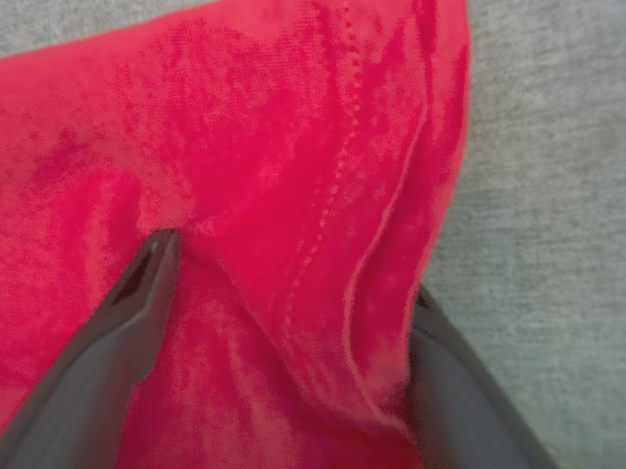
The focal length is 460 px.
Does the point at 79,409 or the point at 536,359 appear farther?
the point at 536,359

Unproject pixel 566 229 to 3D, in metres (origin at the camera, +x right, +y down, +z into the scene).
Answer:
(0.047, -0.001, 0.091)

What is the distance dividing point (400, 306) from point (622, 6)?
0.07 meters

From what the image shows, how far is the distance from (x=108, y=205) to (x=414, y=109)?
69 millimetres

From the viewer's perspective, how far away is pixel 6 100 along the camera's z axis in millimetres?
90

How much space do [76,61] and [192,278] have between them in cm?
5.4

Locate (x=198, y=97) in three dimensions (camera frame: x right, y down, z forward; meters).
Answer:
(-0.024, -0.029, 0.092)

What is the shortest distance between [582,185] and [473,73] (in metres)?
0.03

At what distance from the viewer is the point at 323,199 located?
0.09 meters

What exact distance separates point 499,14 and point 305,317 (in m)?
0.07

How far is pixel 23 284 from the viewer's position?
10.3 centimetres

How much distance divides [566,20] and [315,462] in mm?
97

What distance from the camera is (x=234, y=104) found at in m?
0.09

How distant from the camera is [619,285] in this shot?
0.09 metres

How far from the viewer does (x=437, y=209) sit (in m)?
0.09

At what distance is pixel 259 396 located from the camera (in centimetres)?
10.3

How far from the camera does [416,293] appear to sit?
0.301 feet

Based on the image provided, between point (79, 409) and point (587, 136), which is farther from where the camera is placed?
point (587, 136)

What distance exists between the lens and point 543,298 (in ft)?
0.31

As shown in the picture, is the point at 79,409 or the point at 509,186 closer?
the point at 79,409

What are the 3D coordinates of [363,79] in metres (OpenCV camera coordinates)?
(0.009, -0.029, 0.087)
